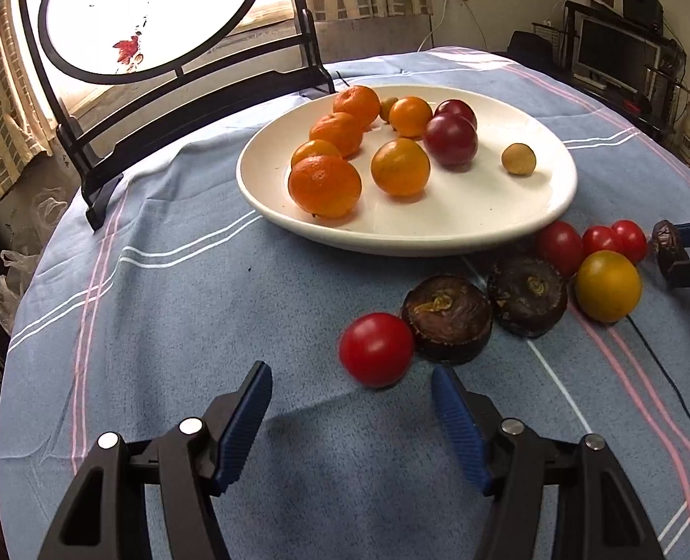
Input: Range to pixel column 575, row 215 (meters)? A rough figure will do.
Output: 0.17 meters
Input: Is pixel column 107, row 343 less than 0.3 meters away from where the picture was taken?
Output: yes
